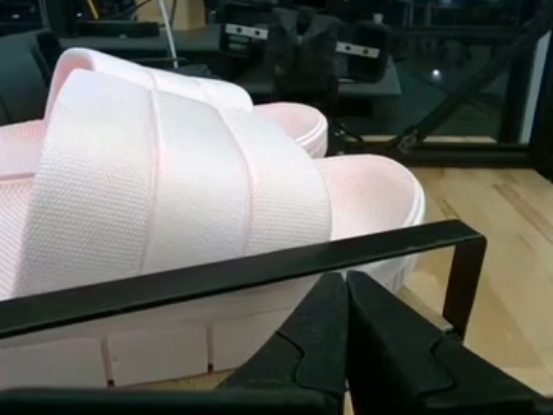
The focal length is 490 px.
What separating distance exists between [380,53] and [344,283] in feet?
1.658

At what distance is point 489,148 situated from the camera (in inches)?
30.13

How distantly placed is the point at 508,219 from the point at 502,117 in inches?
10.99

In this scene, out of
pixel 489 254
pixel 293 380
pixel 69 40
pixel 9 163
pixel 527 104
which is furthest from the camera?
pixel 69 40

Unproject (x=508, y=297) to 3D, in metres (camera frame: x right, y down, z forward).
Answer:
(0.202, 0.078, 0.419)

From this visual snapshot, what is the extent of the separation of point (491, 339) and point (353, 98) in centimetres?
70.4

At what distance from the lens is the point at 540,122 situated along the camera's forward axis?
28.07 inches

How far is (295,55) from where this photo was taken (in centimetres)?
52.9

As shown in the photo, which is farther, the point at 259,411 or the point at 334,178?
the point at 334,178

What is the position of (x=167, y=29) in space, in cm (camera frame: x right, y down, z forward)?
(-22.1, -36.3, 101.4)

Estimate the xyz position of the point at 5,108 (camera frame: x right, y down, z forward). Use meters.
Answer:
(-0.141, -0.052, 0.262)

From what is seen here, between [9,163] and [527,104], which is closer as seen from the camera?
[9,163]

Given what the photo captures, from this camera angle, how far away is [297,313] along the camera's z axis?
80mm

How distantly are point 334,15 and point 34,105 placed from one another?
39.5 cm

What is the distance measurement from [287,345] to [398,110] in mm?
979

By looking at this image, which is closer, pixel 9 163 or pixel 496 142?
pixel 9 163

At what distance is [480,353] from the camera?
0.355 metres

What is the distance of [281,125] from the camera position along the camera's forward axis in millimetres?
279

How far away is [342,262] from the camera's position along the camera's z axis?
0.143 meters

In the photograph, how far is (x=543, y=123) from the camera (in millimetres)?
711

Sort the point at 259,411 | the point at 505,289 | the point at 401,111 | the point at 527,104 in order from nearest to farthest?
the point at 259,411, the point at 505,289, the point at 527,104, the point at 401,111

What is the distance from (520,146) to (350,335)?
0.771 m

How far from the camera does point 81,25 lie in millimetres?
1140
